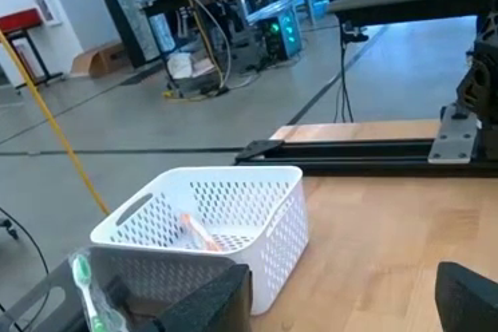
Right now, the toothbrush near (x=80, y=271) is 37.1 cm from the gripper tips.
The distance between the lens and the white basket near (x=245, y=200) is 51.1 cm.
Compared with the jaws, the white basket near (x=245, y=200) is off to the left.
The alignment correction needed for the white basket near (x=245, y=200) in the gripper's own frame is 7.6 cm left and 11.6 cm down.
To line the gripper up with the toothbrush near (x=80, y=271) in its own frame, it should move 21.8 cm left and 14.4 cm down.
